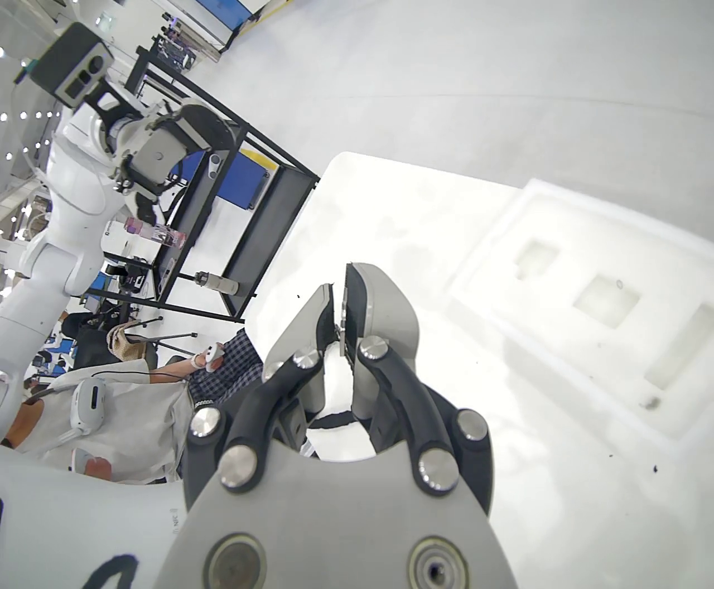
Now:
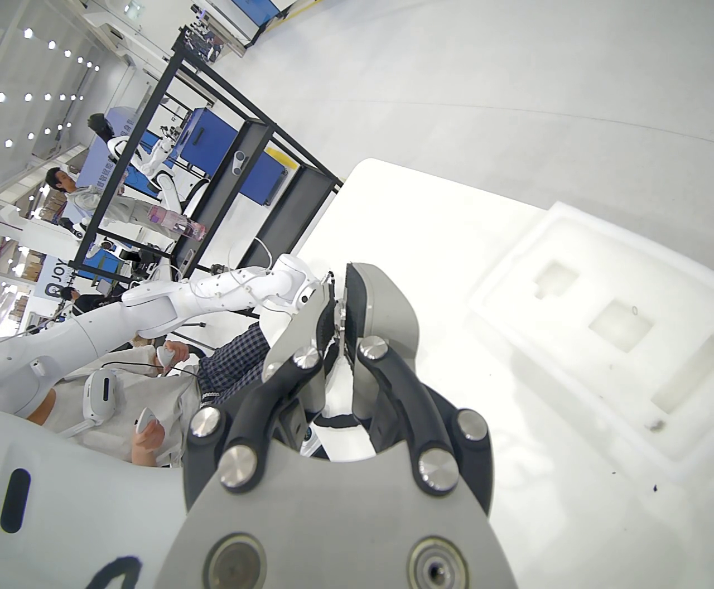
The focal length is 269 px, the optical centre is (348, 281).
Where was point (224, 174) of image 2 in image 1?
[201, 179]
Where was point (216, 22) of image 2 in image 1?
[188, 29]
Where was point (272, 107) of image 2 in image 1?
[250, 111]
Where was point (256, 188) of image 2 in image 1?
[239, 192]
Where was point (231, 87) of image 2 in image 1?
[202, 90]
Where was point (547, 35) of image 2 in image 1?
[518, 19]
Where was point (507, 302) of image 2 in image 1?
[489, 286]
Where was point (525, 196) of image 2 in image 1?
[507, 181]
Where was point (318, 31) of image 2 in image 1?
[291, 31]
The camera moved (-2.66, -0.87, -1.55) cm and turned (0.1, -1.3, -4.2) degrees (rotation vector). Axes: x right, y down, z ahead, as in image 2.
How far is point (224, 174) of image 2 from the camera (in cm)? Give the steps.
In image 1: (201, 179)
Lens distortion: small
With the camera's turn undone = (201, 179) rotated by (-0.1, 1.3, 4.2) degrees = (217, 171)
Shift in x = 217 − 224 = -7 px, too small to triangulate
Estimated depth ≈ 118.1 cm
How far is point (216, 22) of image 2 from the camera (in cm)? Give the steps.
In image 1: (188, 29)
Lens distortion: too large to triangulate
Estimated depth ≈ 440.5 cm
